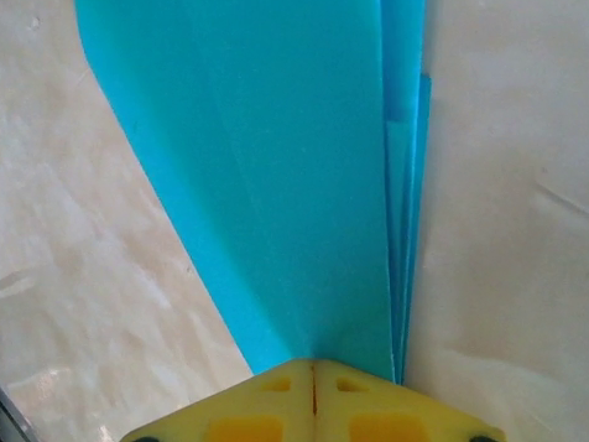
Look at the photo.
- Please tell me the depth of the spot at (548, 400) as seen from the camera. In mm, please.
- approximately 67 mm
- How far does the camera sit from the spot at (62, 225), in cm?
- approximately 16.4 cm
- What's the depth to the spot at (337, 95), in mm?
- approximately 81 mm
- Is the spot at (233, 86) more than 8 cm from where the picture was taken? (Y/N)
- Y
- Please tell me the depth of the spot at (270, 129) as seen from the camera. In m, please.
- approximately 0.093 m
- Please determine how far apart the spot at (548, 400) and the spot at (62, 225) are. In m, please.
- approximately 0.150 m
